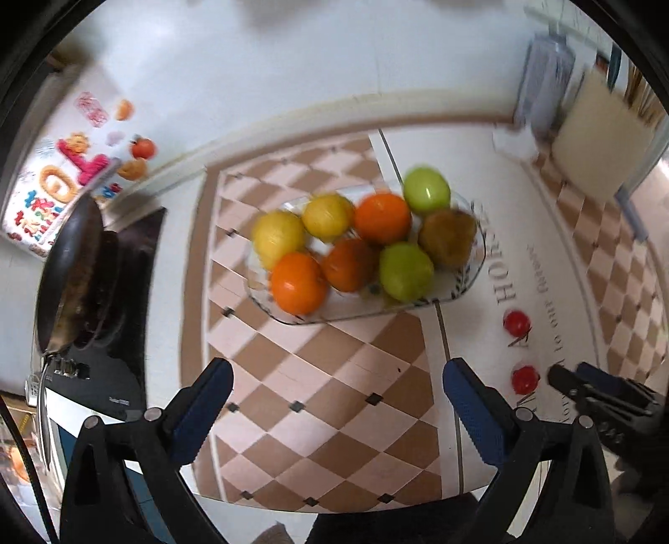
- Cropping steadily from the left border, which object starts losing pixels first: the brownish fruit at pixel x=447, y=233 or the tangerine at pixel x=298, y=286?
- The tangerine.
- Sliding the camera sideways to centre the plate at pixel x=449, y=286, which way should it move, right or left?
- Right.
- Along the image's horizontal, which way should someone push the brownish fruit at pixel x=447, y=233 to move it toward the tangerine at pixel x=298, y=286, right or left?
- Left.
